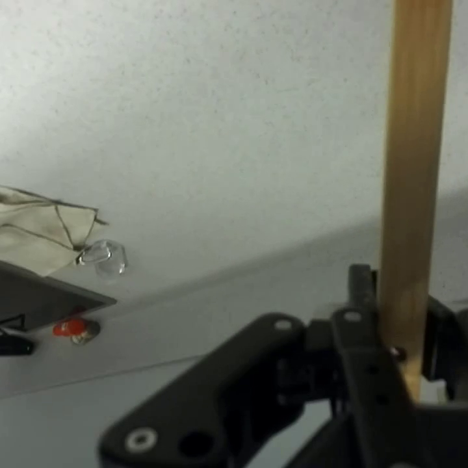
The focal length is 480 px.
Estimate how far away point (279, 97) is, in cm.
38.1
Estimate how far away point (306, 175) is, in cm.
47.9
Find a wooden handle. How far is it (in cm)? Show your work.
Location: (412, 199)
Edges: (383, 196), (435, 200)
Size in the image = sqrt((435 - 383)^2 + (200 - 196)^2) = 52 px
Actual size: about 1.2 cm
Distance = focal length * actual size / size in the image = 480 * 1.2 / 52 = 11.1 cm
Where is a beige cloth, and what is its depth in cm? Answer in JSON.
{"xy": [8, 225], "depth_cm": 55.2}
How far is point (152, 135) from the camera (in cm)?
42.7
